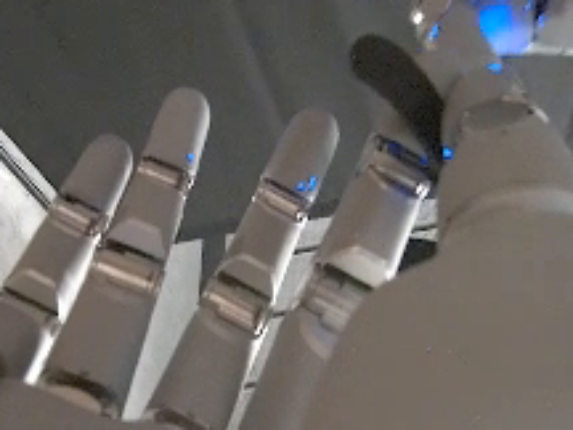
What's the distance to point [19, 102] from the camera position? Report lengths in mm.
Point [19, 102] sits about 788 millimeters away.
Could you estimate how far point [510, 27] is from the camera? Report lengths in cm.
About 17.5 centimeters.
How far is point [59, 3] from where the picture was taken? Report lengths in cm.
69.2 centimeters or so.
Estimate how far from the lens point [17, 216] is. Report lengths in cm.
Point [17, 216] sits about 92.7 centimeters away.
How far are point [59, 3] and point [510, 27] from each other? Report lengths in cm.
About 63.8 centimeters, straight-line.
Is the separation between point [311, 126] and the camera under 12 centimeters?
no
